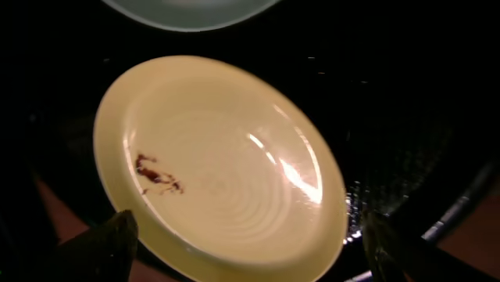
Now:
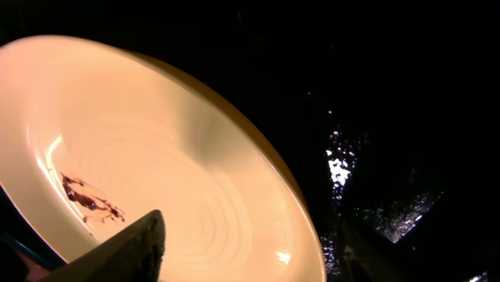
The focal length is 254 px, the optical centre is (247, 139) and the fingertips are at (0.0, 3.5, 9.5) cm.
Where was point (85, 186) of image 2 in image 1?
[157, 163]
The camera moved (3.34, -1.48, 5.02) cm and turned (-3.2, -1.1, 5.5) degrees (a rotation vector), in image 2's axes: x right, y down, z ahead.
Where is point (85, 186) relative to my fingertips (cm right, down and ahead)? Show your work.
Same point in image 1: (157, 163)
Lens distortion: small
With the camera's turn undone = (157, 163) rotated by (3.2, 1.1, -5.5) degrees = (165, 157)
Disparity in x = 165 − 85 = 80 px
Pixels from centre = 165 − 247 = -82 px
Depth = (focal length × move right − pixels from centre × move ahead) / disparity = (254 × 3.34 − (-82) × 5.02) / 80 = (848.36 − (-411.64)) / 80 = 1260 / 80 = 15.8 cm
Right of the camera = (x − centre x) × depth / focal length = (85 − 247) × 15.8 / 254 = -10.1 cm
Down from the camera = (y − centre y) × depth / focal length = (186 − 139) × 15.8 / 254 = 2.9 cm
Offset = (right, down, depth) − fingertips = (-10.1, 2.9, 15.8) − (0.0, 3.5, 9.5) = (-10.1, -0.6, 6.3) cm
If I closed now, would that point be between the fingertips? no
